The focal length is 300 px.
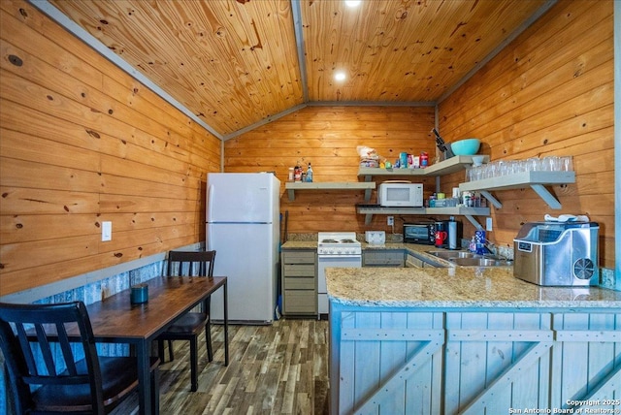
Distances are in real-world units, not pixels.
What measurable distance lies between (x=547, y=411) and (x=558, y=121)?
1655 mm

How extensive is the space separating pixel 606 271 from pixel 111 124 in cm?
301

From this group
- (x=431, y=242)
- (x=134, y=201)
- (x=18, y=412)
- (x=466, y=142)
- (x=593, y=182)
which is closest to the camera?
(x=18, y=412)

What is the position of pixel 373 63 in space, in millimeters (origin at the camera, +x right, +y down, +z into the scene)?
(602, -1387, 2840)

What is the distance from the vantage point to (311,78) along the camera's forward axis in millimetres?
3201

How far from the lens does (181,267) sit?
2.71 metres

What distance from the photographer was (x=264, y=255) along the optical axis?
126 inches

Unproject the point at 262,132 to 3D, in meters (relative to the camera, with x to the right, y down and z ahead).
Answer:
(-0.65, -1.02, 4.01)

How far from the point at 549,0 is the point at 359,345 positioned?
8.09 feet

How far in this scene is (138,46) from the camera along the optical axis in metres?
1.88

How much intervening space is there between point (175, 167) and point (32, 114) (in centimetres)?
139

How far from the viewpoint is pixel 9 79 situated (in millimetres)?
1270

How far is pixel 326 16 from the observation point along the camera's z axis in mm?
2113

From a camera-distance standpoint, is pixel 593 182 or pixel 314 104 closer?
pixel 593 182

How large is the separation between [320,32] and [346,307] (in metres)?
2.06

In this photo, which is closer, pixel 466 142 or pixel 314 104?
pixel 466 142

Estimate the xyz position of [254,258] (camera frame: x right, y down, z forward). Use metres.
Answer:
(-0.61, 0.55, 3.20)

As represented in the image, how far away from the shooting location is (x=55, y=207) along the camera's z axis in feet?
4.93

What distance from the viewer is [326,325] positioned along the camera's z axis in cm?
333

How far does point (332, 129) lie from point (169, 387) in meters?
3.29

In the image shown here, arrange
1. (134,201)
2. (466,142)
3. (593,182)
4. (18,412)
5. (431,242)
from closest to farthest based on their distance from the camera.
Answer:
(18,412) → (593,182) → (134,201) → (466,142) → (431,242)

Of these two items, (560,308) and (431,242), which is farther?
(431,242)

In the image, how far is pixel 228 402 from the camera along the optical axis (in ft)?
6.52
